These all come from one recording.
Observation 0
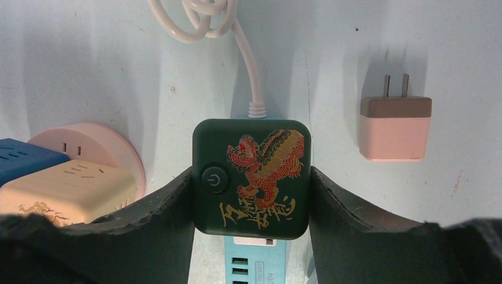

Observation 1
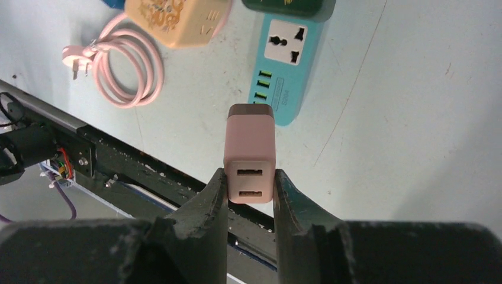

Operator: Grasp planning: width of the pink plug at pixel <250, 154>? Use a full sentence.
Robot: The width of the pink plug at pixel <250, 154> is 2.4 centimeters.
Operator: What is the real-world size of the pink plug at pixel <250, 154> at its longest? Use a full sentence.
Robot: A ruler laid along the pink plug at pixel <250, 154> would read about 5.4 centimeters.
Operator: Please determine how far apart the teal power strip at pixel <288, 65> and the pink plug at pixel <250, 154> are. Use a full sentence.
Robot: Taking depth into account, the teal power strip at pixel <288, 65> and the pink plug at pixel <250, 154> are 13.9 centimeters apart.
